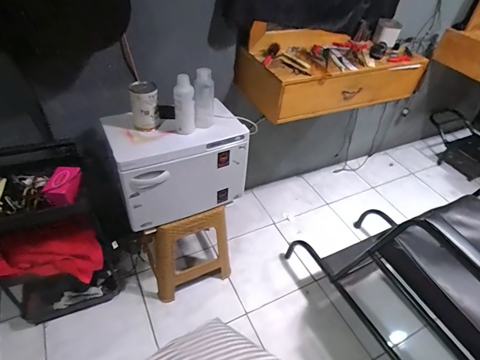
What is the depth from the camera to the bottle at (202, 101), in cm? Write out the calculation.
Edges: (204, 67), (203, 128)
True span parallel to the image plane ≈ 20.6 cm
Span in pixels = √((204 - 203)² + (128 - 67)²) = 61 px
Focal length ≈ 310 px
Depth = focal length × true span / span in pixels = 310 × 20.6 / 61 = 104.7 cm
